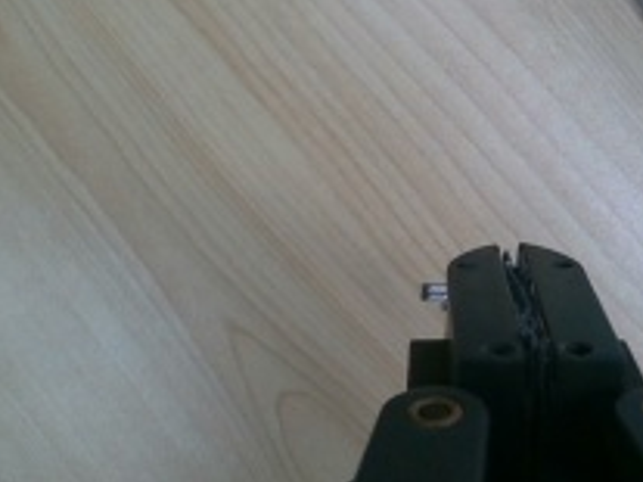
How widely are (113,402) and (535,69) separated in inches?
7.15

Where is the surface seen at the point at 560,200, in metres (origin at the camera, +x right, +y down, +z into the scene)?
(0.077, -0.013, 0.209)

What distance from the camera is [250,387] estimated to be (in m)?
0.233

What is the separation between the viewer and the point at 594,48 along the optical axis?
0.693 feet

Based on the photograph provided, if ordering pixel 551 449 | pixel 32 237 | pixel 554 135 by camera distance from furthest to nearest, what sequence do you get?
pixel 32 237
pixel 554 135
pixel 551 449

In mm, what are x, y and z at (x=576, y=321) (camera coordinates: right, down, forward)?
(33, 11, 84)

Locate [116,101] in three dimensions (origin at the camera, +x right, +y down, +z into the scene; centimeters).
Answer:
(-7.0, -4.9, 25.7)

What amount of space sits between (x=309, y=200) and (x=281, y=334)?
4.6 centimetres

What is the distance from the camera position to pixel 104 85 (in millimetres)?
259

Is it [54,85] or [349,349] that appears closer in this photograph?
[349,349]

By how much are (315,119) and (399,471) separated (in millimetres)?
185

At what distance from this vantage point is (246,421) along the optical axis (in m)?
0.232

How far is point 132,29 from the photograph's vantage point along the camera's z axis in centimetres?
25.9

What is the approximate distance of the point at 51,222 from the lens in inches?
10.21

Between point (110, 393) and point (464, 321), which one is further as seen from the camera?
point (110, 393)

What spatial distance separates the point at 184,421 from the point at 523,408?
0.587ft

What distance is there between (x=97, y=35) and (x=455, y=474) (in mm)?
240

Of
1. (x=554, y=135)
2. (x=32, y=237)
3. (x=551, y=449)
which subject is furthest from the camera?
(x=32, y=237)

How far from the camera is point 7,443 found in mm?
255

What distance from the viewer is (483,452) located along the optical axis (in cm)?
6.3

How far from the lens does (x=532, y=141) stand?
8.42 inches

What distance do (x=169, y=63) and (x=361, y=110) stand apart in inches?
2.82

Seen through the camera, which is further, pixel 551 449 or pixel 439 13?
pixel 439 13
